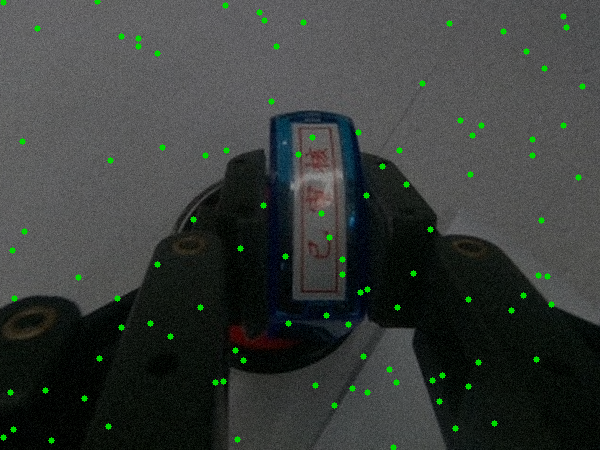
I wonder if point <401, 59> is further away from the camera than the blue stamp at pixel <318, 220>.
Yes
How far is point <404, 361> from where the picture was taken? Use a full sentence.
The camera is separated from point <404, 361> by 13.9 centimetres.
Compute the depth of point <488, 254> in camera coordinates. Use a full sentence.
Along the camera's viewing axis, point <488, 254> is 7.9 centimetres out.
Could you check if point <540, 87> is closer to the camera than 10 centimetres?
No
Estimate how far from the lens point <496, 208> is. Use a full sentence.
Point <496, 208> is at a depth of 16.3 centimetres.
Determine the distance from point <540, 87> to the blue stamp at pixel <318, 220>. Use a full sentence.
The vector from point <540, 87> to the blue stamp at pixel <318, 220> has a length of 15.0 centimetres.
